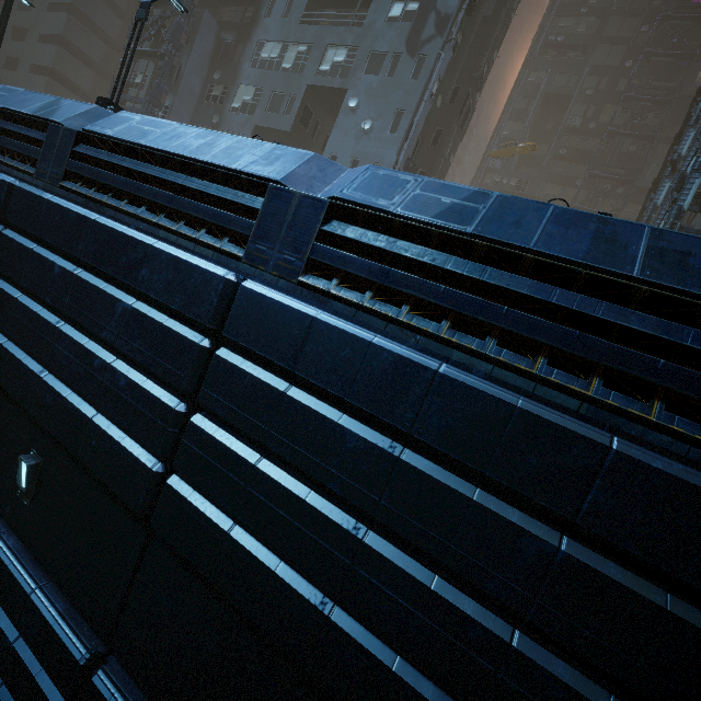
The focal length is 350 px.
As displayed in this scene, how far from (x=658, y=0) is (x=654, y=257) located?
55399 mm

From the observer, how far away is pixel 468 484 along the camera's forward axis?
3.30 m

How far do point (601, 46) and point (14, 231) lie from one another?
54499mm

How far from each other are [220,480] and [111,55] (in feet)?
167

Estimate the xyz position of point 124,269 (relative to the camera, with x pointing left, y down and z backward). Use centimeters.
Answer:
(343, -122, -531)

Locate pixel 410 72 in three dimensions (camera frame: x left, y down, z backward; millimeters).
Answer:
(-3239, -15064, -19016)

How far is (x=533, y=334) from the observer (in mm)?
3500

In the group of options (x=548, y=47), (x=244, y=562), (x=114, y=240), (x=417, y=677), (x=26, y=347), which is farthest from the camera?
(x=548, y=47)

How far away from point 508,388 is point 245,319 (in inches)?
122

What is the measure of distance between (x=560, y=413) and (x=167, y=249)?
5.27 meters

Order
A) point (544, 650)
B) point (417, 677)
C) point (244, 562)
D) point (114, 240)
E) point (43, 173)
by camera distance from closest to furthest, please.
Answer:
point (544, 650) → point (417, 677) → point (244, 562) → point (114, 240) → point (43, 173)

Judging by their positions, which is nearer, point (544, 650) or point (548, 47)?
point (544, 650)

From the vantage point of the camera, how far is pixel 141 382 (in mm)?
5031

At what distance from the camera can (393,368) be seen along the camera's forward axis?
3.58 meters

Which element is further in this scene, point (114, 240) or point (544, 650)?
point (114, 240)

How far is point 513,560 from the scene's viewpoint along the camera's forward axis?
10.0 ft

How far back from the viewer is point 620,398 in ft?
10.5

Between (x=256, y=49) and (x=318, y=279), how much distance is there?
91.0 ft

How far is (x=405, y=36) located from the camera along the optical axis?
63.2 feet

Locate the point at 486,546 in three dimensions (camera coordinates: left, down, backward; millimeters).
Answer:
(-1221, 1751, -3139)

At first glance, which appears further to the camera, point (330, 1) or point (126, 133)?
point (330, 1)

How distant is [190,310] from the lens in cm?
473

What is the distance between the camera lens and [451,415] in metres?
3.33
